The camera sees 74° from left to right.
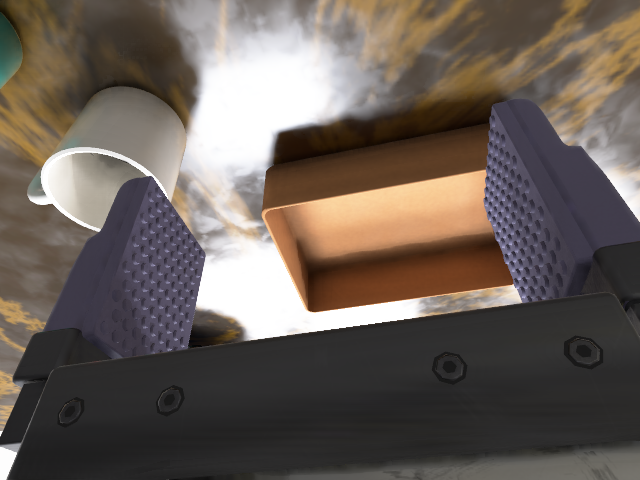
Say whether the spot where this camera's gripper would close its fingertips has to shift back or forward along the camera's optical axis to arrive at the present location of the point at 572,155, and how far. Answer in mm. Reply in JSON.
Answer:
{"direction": "back", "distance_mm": 40}

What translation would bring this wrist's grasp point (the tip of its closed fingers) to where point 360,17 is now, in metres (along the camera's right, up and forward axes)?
(0.027, 0.142, 0.171)

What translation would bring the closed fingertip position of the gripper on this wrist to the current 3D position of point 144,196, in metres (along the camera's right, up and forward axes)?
(-0.050, -0.003, -0.012)

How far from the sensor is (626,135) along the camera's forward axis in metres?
0.381

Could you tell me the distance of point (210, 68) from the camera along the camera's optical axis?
327 millimetres

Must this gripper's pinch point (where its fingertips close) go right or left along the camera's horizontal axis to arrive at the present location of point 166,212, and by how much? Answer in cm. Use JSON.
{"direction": "left", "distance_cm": 4.8}

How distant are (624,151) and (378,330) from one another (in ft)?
1.432

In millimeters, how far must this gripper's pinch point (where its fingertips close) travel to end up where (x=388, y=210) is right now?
317

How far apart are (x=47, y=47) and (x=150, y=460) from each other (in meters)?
0.351

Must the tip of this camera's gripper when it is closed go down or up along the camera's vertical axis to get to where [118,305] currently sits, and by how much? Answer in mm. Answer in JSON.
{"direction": "down", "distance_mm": 30}

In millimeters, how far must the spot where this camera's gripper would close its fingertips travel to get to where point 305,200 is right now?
222

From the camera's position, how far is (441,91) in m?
0.345

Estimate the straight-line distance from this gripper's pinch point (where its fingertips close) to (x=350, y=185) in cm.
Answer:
22.4

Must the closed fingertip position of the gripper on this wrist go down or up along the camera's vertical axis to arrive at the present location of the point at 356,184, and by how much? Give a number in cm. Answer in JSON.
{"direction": "up", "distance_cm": 3.1}

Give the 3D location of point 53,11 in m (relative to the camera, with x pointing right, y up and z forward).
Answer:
(-0.184, 0.158, 0.294)

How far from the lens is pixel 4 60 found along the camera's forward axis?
0.948 ft

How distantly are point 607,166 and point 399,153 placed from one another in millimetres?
211

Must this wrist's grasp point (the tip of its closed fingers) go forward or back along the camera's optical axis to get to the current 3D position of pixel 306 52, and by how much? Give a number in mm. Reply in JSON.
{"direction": "forward", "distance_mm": 188}

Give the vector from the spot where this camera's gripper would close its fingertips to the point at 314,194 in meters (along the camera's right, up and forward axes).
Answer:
(-0.006, 0.023, 0.224)

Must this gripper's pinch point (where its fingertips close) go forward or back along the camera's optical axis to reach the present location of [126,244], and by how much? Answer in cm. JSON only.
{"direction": "back", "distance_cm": 2.4}
